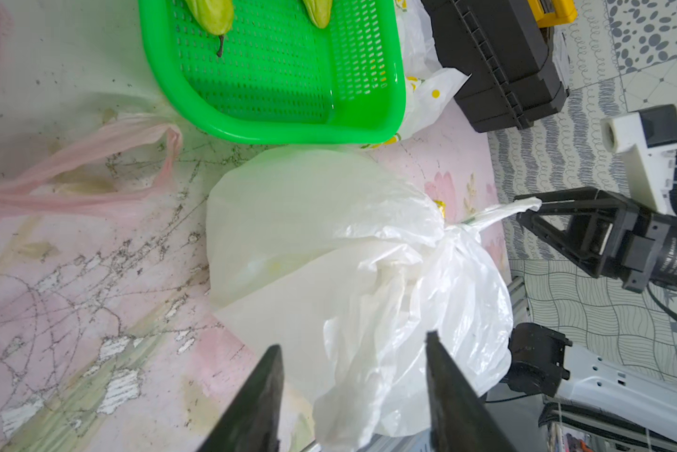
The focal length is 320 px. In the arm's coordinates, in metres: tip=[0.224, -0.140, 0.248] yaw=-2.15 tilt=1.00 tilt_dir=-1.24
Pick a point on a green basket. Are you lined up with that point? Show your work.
Green basket: pixel (300, 84)
Where the gripper would land if it went straight down: (155, 306)
Offset right in the picture ~ 0.121 m
Offset up in the picture ~ 0.233 m
Picture right, in the arm's axes = (cos(yaw), sin(yaw)) = (cos(-2.15), sin(-2.15)) = (-0.547, -0.837)
Picture up, in the arm's axes = (-sin(yaw), cos(yaw)) = (0.837, -0.547)
Move = offset right * picture right + offset up * picture up = 0.121 * (-0.547, -0.837) + 0.233 * (0.837, -0.547) = (0.129, -0.229) m
Goal = tip + move = (0.224, -0.140) + (0.129, -0.229) = (0.353, -0.369) m
Distance to move = sqrt(0.129**2 + (-0.229)**2) = 0.263 m
Lined up (within 0.02 m)? 0.263 >= 0.02, so no
